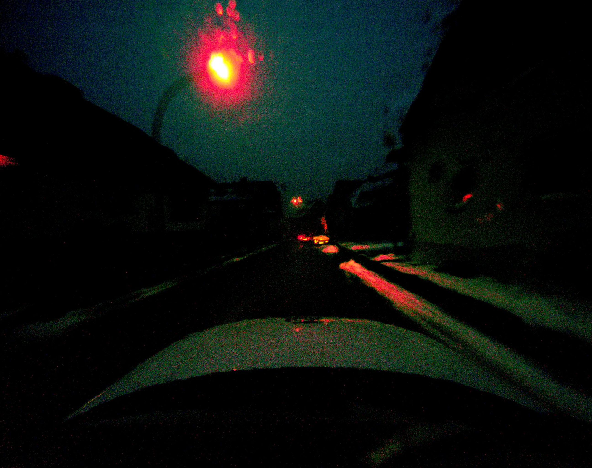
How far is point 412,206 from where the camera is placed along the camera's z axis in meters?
9.01

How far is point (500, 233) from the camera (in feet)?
18.9

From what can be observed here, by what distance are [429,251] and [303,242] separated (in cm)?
2578

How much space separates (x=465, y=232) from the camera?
22.2 ft

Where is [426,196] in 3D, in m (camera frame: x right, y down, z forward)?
(4.69, -1.33, 8.26)

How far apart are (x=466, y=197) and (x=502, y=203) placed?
1.28 meters

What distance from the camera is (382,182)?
1033 inches

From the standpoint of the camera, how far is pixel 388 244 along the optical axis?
17.2 metres

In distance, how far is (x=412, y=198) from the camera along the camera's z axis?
8986 mm

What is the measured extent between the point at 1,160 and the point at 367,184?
97.6 ft

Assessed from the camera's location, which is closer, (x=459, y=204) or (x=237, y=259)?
(x=459, y=204)

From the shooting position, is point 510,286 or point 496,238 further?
point 496,238

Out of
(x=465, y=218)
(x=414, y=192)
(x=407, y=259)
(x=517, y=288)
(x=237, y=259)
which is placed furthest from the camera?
(x=237, y=259)

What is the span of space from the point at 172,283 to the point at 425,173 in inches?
370

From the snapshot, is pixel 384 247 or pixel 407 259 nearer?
pixel 407 259

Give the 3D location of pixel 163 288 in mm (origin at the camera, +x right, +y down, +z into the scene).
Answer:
(-3815, 1538, 6200)

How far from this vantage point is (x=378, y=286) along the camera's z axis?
585 centimetres

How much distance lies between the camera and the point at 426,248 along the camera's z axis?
331 inches

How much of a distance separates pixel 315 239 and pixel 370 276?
59.1ft

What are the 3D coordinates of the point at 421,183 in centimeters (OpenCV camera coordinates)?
(462, -186, 844)

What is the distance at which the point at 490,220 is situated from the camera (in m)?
5.99

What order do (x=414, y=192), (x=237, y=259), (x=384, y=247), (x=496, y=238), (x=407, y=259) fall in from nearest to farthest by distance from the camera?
1. (x=496, y=238)
2. (x=414, y=192)
3. (x=407, y=259)
4. (x=237, y=259)
5. (x=384, y=247)

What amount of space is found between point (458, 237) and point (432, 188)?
194cm
